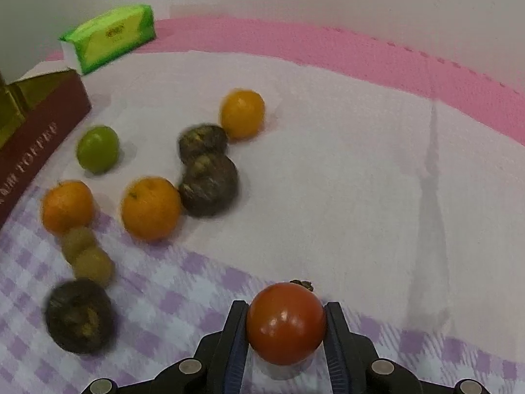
Query: Planning a pinch grasp on the red tomato seen at (285, 323): how wide is it? (in mm) No need to be exact. Reply in plain English.
Result: It's about 29 millimeters across.
Query: Which object, the green fruit seen at (97, 149) or the dark round fruit seen at (79, 316), has more distance to the camera? Reply in plain English.
Result: My answer is the green fruit.
Query: What's the range from the camera to the red tomato seen at (285, 323)? (in mm) No need to be exact. Reply in plain English.
Result: It's roughly 102 millimeters from the lens.
